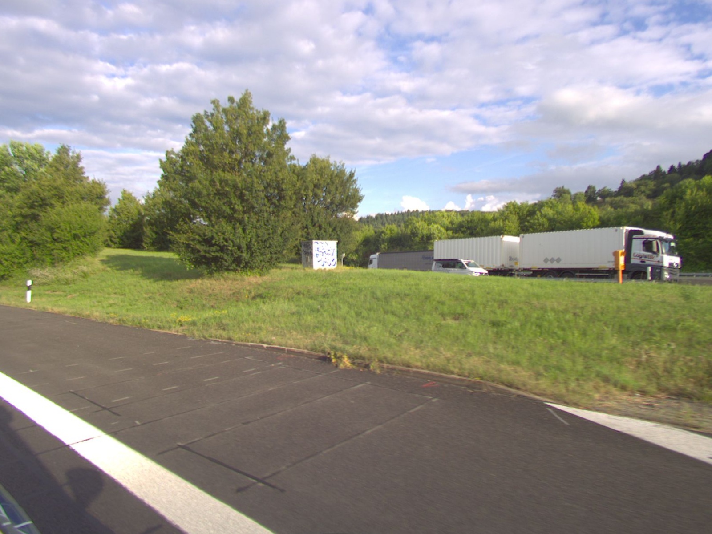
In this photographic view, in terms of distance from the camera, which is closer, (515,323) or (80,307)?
(515,323)

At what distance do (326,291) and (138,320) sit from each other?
5.71 metres

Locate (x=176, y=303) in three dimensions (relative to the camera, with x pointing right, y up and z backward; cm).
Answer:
(-686, -135, -1673)

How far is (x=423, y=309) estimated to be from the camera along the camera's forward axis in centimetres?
1034

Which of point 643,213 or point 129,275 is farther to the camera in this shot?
point 643,213

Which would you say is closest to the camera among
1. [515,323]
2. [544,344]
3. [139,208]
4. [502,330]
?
[544,344]

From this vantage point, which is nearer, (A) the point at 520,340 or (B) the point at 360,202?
(A) the point at 520,340

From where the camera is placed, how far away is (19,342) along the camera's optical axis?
367 inches

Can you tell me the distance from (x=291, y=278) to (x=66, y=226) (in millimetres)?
19329

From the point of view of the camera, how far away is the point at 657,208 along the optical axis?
212ft

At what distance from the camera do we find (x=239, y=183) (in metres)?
16.5

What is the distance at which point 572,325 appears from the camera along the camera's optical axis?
26.8 feet

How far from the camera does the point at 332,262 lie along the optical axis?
75.6ft

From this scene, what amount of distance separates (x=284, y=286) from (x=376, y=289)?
387 centimetres

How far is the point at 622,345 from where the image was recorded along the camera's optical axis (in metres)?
6.56

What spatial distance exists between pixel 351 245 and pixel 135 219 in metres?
35.6

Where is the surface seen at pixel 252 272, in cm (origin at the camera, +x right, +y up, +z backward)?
(-454, -23, -1923)

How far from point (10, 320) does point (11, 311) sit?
4313mm

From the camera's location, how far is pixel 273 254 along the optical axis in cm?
1890

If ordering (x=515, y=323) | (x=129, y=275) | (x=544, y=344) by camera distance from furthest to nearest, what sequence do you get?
1. (x=129, y=275)
2. (x=515, y=323)
3. (x=544, y=344)

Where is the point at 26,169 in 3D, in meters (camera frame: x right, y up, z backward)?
(-29.63, 8.55, -38.75)

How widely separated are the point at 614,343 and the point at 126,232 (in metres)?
56.7

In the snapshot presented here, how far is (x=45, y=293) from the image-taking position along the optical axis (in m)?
25.2
